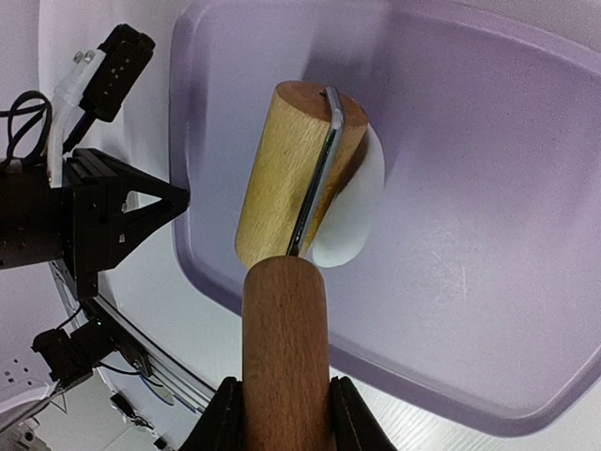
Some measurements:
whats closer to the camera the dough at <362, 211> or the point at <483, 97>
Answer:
Comparing the dough at <362, 211> and the point at <483, 97>, the smaller distance from the camera belongs to the point at <483, 97>.
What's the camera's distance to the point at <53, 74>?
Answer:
From the lens, the point at <53, 74> is about 25.0 cm away.
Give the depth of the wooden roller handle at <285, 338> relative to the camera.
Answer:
The wooden roller handle at <285, 338> appears at a camera distance of 8.2 cm.
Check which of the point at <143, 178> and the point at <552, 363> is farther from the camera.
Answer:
Comparing how far the point at <143, 178> and the point at <552, 363> are from the camera, the farther is the point at <143, 178>.
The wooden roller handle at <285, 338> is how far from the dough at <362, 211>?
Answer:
The 3D distance between the dough at <362, 211> and the wooden roller handle at <285, 338> comes to 6.9 cm.
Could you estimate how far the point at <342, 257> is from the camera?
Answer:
The distance between the lens and the point at <342, 257> is 14.3 cm.
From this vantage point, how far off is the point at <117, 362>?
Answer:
Judging by eye, the point at <117, 362> is 49.9 cm from the camera.
